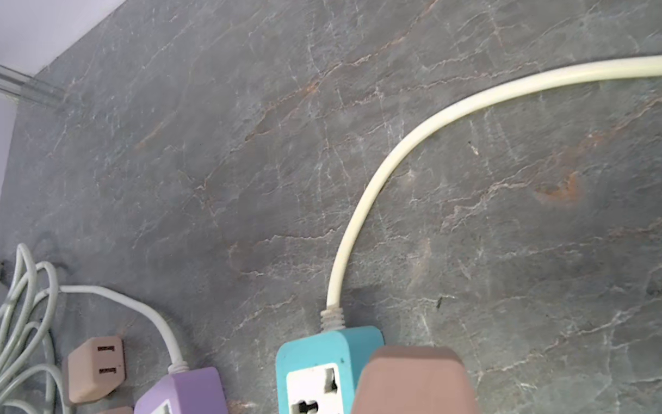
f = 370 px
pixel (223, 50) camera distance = 35.6 cm
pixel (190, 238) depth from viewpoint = 32.9 cm
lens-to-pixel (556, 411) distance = 13.0 cm
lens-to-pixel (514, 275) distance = 15.3 cm
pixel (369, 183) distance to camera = 22.0 cm
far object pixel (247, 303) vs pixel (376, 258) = Pixel (247, 303)
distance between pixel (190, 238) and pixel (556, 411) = 28.8 cm
